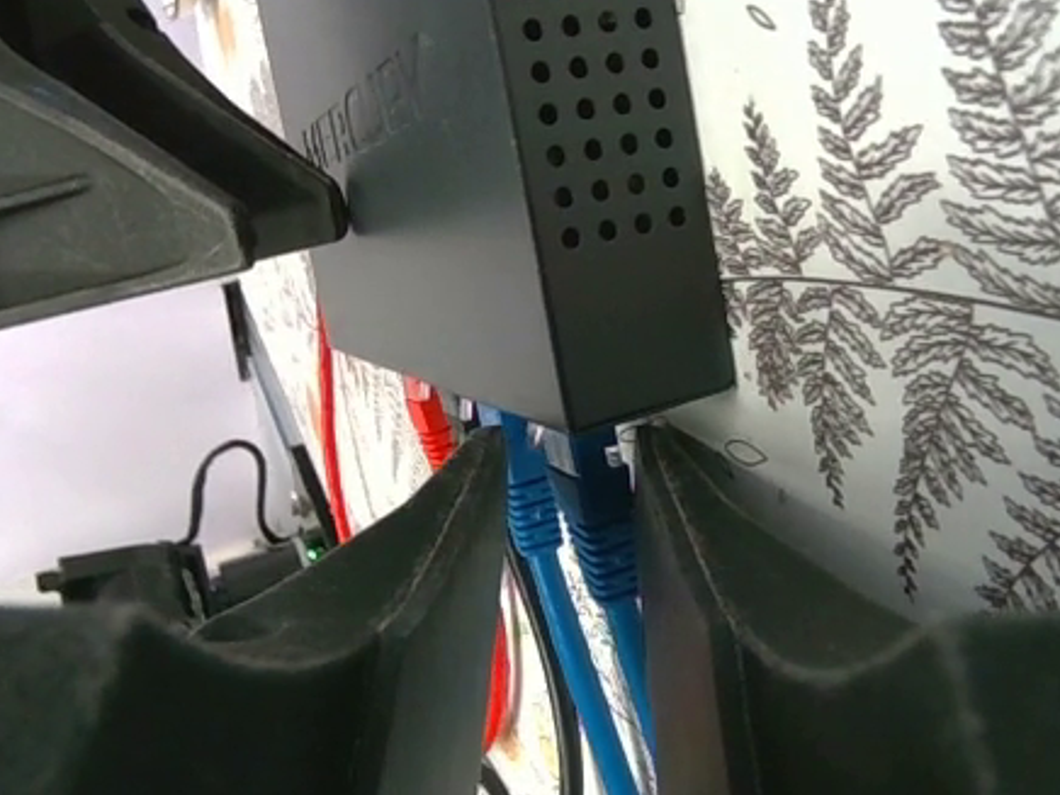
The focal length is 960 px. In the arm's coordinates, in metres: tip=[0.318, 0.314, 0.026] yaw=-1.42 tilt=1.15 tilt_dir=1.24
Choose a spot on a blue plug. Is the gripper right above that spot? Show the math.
Blue plug: at (604, 521)
Spot straight below the gripper: (570, 447)
Gap right in the image ≈ 0.009 m
Gap up in the image ≈ -0.008 m
Image right, in the arm's axes = (cos(yaw), sin(yaw)) = (cos(-1.42), sin(-1.42)) = (0.150, -0.989)
Image up, in the arm's axes = (-sin(yaw), cos(yaw)) = (0.989, 0.150)
Move = gap right × image right + gap up × image up = 0.009 × (0.150, -0.989) + (-0.008) × (0.989, 0.150) = (-0.007, -0.010) m
Goal = tip + move = (0.318, 0.314) + (-0.007, -0.010) = (0.311, 0.304) m
Length of the move = √((-0.007)² + (-0.010)²) = 0.012 m
Lined up (within 0.02 m)? 0.012 < 0.02, so yes
